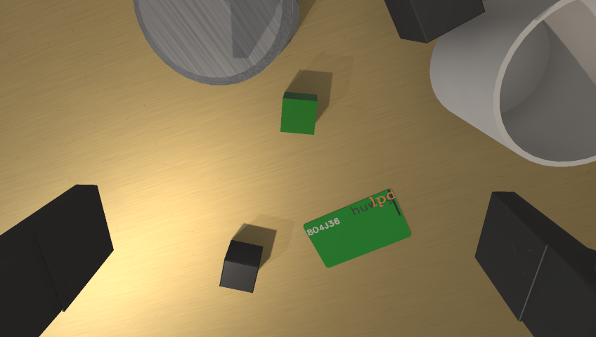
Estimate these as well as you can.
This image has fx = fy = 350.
the mug near x=531, y=80 depth:
0.262 meters
estimated 3D distance, the mug near x=531, y=80 to the spot at x=475, y=24:
0.087 meters
less depth (the block near x=299, y=113 vs the card near x=358, y=229):
the block
the spot at x=211, y=142 distance from lens:
0.292 meters
